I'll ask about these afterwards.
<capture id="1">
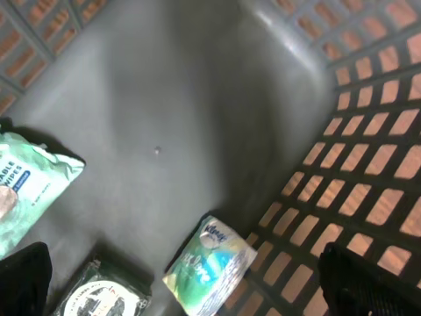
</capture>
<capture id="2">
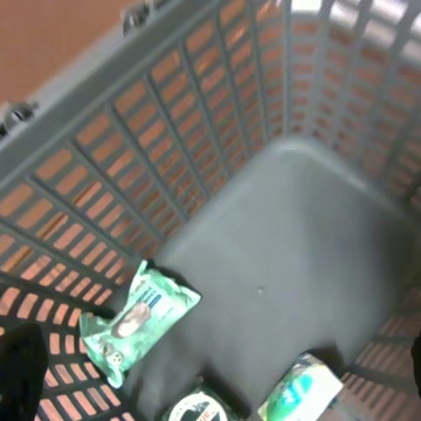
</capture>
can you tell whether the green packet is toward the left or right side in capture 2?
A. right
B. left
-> B. left
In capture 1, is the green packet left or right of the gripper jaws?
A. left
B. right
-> A. left
